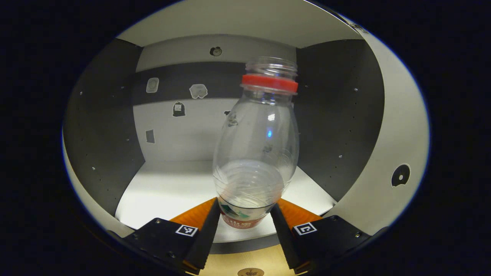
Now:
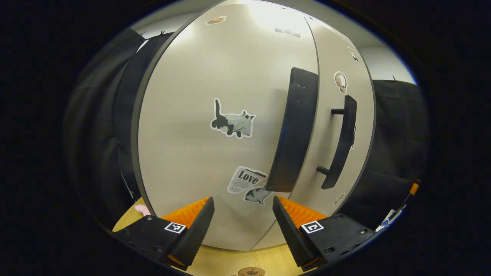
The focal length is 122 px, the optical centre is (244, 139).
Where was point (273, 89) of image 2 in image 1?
out of view
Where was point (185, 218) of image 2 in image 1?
on the gripper
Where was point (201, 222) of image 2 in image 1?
on the gripper
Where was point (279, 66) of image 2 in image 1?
out of view
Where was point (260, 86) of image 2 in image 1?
out of view
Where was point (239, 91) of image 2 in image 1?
out of view
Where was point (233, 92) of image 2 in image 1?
out of view
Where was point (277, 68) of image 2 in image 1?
out of view
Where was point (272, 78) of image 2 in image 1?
out of view
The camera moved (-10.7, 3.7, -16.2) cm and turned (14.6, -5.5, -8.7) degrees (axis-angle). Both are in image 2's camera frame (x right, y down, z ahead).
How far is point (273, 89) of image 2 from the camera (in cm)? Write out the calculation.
Match in image 1: out of view, so can't triangulate
Estimated depth ≈ 14.4 cm
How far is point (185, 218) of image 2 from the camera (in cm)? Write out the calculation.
Match in image 1: it moves with the camera, so can't triangulate
Estimated depth ≈ 8.1 cm
